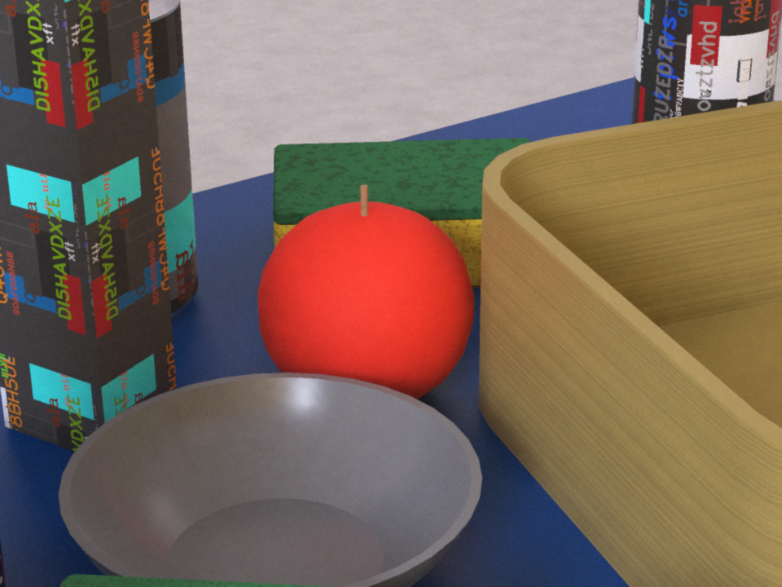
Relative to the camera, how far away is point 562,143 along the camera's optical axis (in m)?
0.591

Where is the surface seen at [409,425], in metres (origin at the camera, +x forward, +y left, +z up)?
(0.533, -0.006, -0.040)

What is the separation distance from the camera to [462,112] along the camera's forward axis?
3151 millimetres

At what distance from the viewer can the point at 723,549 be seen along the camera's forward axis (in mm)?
448

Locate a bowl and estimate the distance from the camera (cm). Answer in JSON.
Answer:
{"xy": [273, 484], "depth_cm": 54.2}

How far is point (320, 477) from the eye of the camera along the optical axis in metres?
0.542

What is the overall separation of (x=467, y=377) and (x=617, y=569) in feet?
0.404

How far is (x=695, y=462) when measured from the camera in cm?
45.4

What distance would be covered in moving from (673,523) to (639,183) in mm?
172

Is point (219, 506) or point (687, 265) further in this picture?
point (687, 265)

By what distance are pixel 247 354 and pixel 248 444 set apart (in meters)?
0.089

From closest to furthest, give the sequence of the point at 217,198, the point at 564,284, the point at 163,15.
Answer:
the point at 564,284 → the point at 163,15 → the point at 217,198

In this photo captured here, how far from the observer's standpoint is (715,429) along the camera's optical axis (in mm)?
441

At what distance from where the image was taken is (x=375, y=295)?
21.82 inches

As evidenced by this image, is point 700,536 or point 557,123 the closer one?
point 700,536

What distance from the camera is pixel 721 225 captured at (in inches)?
24.88

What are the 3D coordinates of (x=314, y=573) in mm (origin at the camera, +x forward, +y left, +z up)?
(504, 22, -81)

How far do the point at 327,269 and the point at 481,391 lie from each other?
0.072 metres
